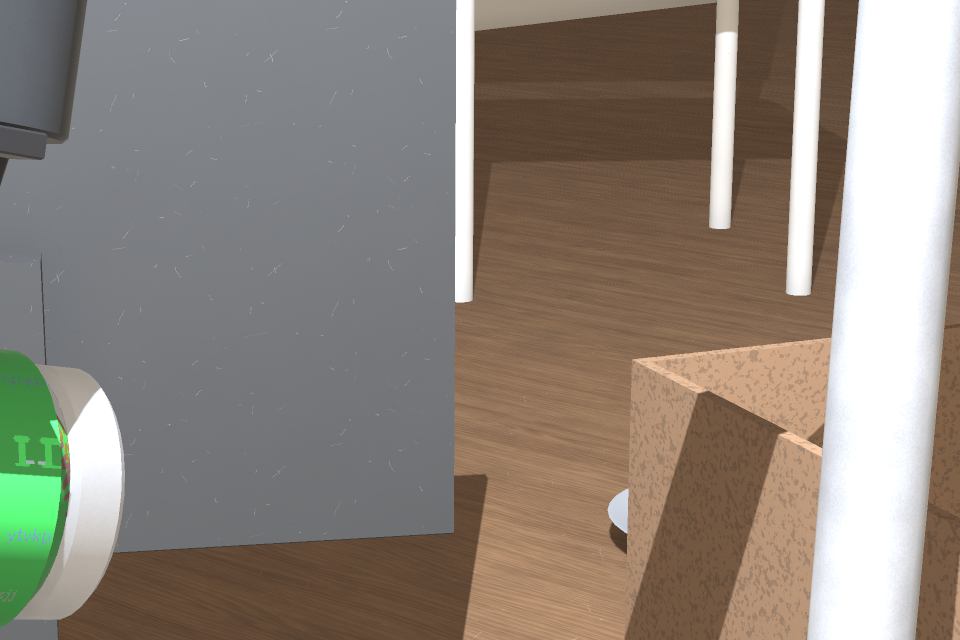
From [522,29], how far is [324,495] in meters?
4.069

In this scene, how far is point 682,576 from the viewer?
106.9 centimetres

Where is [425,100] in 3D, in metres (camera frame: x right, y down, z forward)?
(-0.030, -0.120, 1.097)

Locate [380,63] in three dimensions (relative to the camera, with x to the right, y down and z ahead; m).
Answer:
(-0.054, -0.139, 1.087)

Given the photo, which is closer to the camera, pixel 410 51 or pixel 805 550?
pixel 805 550

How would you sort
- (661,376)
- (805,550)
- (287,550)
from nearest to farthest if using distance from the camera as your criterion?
(805,550) < (661,376) < (287,550)

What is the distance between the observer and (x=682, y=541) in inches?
41.96

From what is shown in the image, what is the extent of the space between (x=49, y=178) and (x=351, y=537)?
0.266 m

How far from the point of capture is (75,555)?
49.1cm

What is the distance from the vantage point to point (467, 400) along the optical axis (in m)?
1.810

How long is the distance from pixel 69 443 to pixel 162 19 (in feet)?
1.976

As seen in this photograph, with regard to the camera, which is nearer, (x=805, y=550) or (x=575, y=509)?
(x=805, y=550)

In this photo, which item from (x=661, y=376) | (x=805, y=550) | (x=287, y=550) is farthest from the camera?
(x=287, y=550)

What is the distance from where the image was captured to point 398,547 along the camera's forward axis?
144.0 centimetres

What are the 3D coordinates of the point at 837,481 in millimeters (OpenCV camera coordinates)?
(136, 61, 761)

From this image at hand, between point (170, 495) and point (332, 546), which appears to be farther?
point (332, 546)

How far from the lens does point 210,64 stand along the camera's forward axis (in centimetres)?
107.0

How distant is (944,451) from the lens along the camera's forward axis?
119.3 cm

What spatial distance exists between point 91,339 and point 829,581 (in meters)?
0.483

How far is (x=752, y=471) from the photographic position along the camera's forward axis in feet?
3.254

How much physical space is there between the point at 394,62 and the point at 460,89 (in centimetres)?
104.3

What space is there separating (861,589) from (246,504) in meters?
0.463

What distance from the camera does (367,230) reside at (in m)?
1.108
